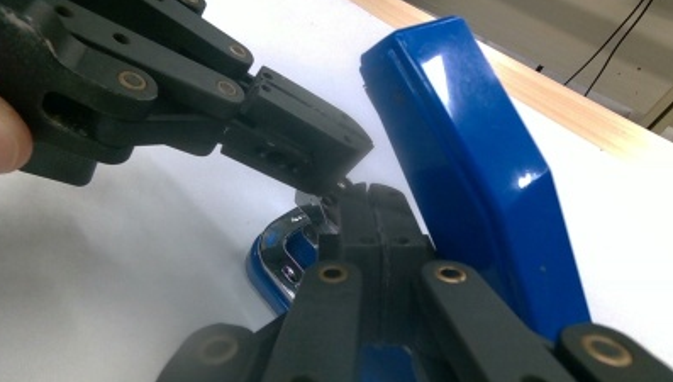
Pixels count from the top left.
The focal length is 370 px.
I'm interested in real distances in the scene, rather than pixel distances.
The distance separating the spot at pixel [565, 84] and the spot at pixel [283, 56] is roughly 119.9 cm.
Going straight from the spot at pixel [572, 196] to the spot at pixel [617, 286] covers 5.2 cm.
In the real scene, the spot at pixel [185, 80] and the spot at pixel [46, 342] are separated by 10.1 cm, point to point.
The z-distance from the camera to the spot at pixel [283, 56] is 25.0 cm.
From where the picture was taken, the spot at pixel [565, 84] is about 115.0 cm away.
